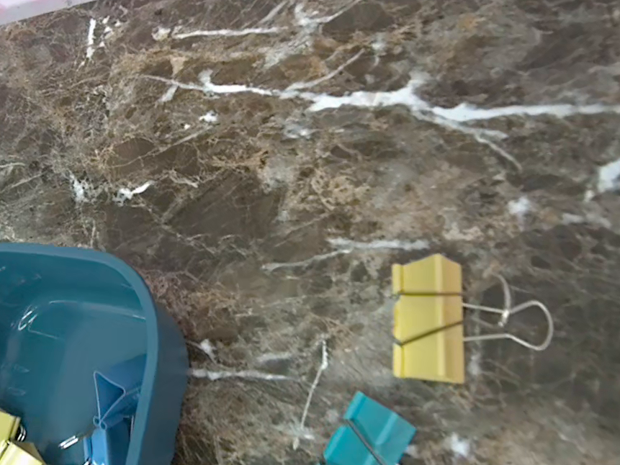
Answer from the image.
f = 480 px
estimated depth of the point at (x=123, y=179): 32.3 centimeters.
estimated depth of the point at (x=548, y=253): 26.0 centimeters.
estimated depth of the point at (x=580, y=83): 28.5 centimeters.
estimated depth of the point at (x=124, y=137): 33.7 centimeters.
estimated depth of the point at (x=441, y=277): 24.3 centimeters.
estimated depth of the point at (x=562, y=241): 26.1 centimeters.
